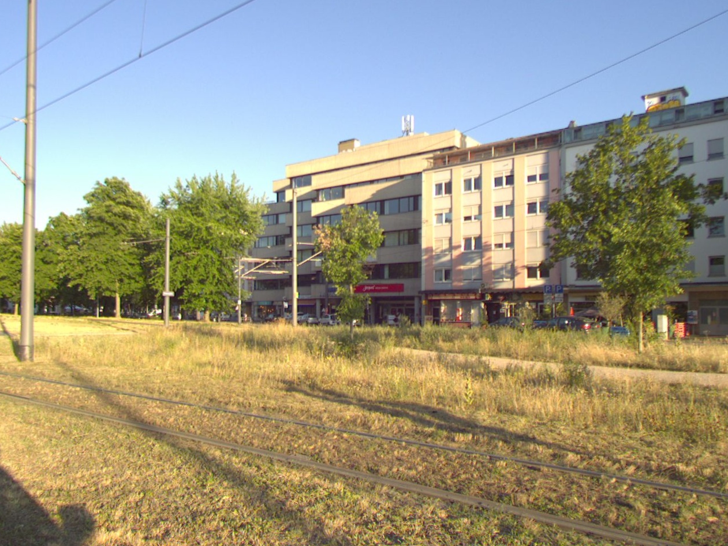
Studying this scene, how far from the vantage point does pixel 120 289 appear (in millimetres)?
65035

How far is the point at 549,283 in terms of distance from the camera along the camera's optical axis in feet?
178

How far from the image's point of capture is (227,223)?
61586mm

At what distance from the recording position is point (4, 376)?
12.8 meters

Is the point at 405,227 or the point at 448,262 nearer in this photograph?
the point at 448,262

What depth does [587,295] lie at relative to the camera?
51800 millimetres

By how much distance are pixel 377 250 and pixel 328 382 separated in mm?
6477

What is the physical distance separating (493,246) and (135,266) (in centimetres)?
3960

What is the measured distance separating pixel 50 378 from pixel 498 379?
1026cm

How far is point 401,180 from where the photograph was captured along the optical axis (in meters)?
77.2

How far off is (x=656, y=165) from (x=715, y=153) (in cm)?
1403

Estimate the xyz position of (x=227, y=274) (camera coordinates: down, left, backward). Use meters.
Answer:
(0.17, 14.67, -60.69)

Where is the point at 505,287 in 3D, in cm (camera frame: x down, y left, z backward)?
(143, -1342, -5666)

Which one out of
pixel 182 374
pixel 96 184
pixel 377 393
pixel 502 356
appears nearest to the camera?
pixel 377 393

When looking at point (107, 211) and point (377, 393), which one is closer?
point (377, 393)

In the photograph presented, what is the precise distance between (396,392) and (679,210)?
35.6ft

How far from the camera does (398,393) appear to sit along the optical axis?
419 inches

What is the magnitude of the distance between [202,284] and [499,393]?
56.7 metres

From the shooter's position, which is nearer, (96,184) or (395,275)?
(96,184)

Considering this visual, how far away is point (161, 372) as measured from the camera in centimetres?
1378

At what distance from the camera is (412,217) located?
229 feet

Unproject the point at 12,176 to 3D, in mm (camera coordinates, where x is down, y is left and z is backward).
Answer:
(-2740, 10186, -15970)

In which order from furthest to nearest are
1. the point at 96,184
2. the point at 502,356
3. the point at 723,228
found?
1. the point at 96,184
2. the point at 723,228
3. the point at 502,356
